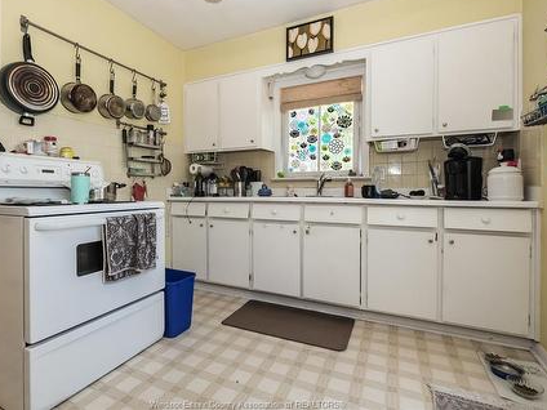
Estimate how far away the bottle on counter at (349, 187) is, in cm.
266.8
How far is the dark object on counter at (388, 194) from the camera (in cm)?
237.3
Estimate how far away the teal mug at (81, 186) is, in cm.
175.3
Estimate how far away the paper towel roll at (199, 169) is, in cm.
323.4
